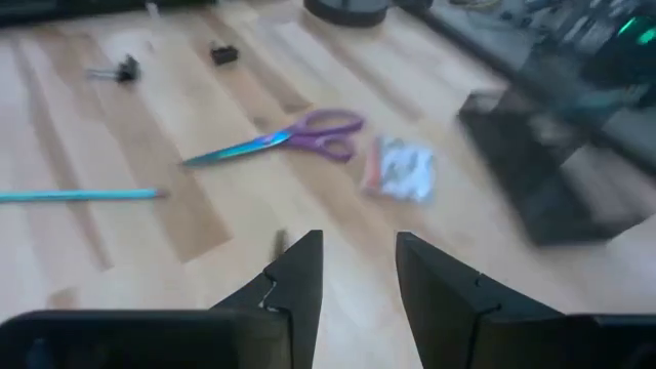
Horizontal alignment with the packet requires moving which way, left or right? Answer: Right.
Along the line the hand is pointing, how far ahead of the fingertips does the packet lie, in mm? Answer: 255 millimetres.
How much left-right adjustment before the fingers are lined up with the scissors, in mm? Answer: Left 48 millimetres.
